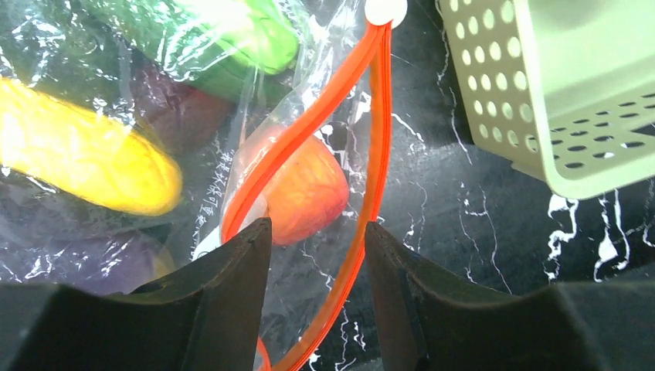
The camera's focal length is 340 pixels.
[request] How far back from the lens is pixel (281, 185)?
a. 27.0 cm
b. 16.4 cm
c. 44.4 cm
d. 9.9 cm
[reply] b. 16.4 cm
[request] Kindly provide the distance between pixel (84, 166) and pixel (552, 171).
a. 45.6 cm
b. 22.1 cm
[reply] b. 22.1 cm
[request] For this image, determine the depth of pixel (102, 118).
a. 9.0 cm
b. 4.9 cm
c. 16.7 cm
d. 31.0 cm
[reply] c. 16.7 cm
[request] is pixel (552, 171) behind pixel (96, 277) depth-wise
a. No
b. Yes
[reply] a. No
[request] Is pixel (84, 166) located more distant from the camera compared to pixel (477, 186)?
a. No
b. Yes
[reply] a. No
[request] What is the distance between the camera and pixel (151, 200)?
a. 18.0 cm
b. 8.8 cm
c. 4.3 cm
[reply] a. 18.0 cm
[request] What is the true 3D distance from pixel (281, 185) to pixel (477, 186)?
a. 8.5 cm
b. 14.7 cm
c. 5.0 cm
d. 2.9 cm
[reply] b. 14.7 cm
